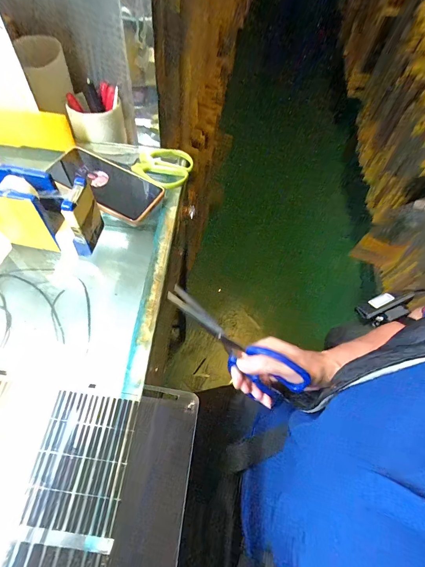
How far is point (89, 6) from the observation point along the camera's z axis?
42.1 cm

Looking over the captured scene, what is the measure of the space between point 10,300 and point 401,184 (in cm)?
127.2

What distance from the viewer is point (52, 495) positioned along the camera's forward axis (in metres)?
0.21

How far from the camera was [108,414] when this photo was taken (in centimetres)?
25.1

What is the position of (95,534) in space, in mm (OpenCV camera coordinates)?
(-98, 209, 199)

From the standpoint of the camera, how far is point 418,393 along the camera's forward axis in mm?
209

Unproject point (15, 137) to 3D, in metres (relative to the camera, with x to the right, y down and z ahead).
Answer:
(-0.299, -0.210, 0.441)

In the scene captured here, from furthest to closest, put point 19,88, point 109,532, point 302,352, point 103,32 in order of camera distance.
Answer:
point 103,32, point 19,88, point 302,352, point 109,532

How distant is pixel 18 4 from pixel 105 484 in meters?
0.64

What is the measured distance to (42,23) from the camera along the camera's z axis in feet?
1.50

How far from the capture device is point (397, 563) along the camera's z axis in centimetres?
15.3

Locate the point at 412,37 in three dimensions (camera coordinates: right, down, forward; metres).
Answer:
(0.828, -0.999, 1.413)

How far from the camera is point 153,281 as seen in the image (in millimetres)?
344

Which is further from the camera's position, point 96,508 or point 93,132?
point 93,132

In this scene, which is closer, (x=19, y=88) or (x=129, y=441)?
(x=129, y=441)

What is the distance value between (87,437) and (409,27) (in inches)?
74.65

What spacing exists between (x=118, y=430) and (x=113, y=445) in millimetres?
13

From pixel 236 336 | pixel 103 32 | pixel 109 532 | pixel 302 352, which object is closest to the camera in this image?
pixel 109 532

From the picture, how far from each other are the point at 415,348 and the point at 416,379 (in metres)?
0.03

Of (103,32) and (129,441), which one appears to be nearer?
(129,441)

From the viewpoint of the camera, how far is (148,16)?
0.35 meters

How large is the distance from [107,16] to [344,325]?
1.06 metres

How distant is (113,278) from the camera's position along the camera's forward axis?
520mm
